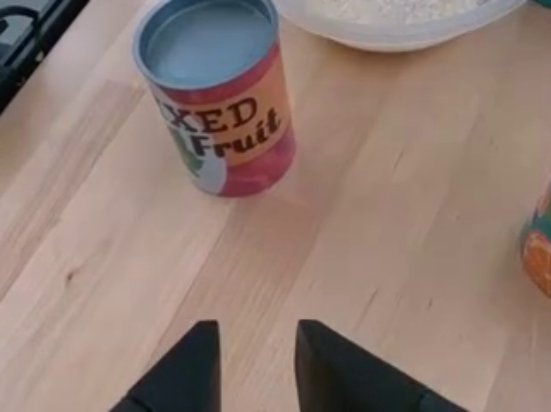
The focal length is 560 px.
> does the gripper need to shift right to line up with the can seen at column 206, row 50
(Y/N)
N
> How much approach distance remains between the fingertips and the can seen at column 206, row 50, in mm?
162
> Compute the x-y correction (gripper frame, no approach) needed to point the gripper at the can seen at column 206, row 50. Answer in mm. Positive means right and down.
[-13, -54]
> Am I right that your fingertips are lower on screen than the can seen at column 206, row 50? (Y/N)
Y
